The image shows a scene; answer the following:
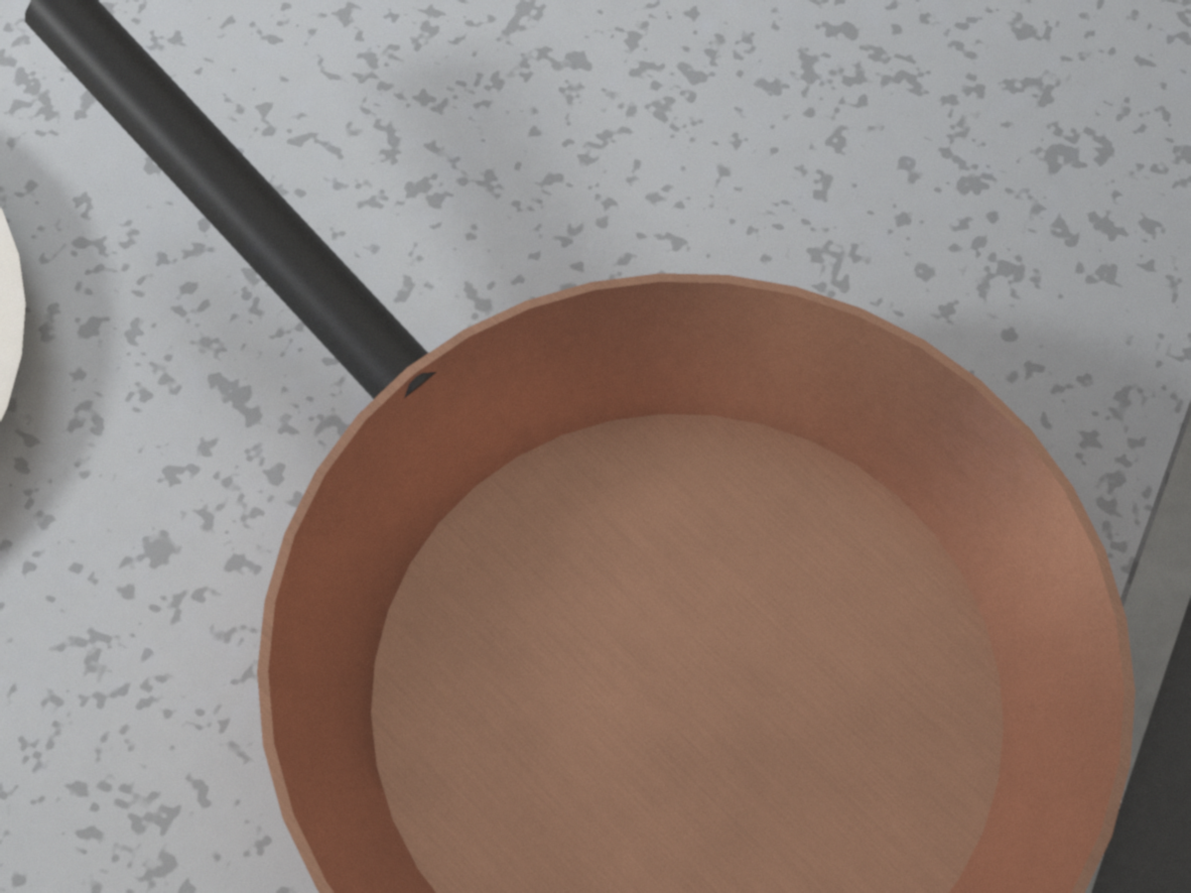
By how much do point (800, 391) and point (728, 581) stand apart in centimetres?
6.4

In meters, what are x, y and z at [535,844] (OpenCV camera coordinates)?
(-0.017, 0.113, 0.517)

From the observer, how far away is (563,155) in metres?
0.628

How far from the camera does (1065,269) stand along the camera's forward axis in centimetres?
61.0

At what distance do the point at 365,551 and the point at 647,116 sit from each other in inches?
7.68

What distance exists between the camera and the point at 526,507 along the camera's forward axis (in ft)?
1.850

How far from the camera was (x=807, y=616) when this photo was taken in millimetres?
549

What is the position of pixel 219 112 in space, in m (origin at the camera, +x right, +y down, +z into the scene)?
(-0.130, -0.116, 0.633)

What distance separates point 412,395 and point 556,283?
0.284ft

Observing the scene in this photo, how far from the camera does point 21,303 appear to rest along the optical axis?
581mm

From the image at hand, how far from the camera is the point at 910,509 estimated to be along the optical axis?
565 mm

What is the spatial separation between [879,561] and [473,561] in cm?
12.4

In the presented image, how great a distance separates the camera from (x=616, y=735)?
1.744 feet

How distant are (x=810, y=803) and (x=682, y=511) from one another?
0.098m

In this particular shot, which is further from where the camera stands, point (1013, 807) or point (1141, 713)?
point (1141, 713)

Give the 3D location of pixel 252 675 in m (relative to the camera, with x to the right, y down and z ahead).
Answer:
(-0.102, 0.068, 0.543)

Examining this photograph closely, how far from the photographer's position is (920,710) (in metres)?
0.536

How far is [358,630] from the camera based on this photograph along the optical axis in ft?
1.756

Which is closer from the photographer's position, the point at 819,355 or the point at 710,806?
the point at 710,806

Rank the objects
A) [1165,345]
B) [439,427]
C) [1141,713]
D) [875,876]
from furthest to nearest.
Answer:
[1141,713] > [1165,345] > [439,427] > [875,876]

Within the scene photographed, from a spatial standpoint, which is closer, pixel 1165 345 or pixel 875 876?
pixel 875 876

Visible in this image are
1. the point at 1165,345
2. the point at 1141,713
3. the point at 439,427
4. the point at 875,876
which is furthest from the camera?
the point at 1141,713

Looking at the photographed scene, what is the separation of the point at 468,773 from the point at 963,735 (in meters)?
0.144
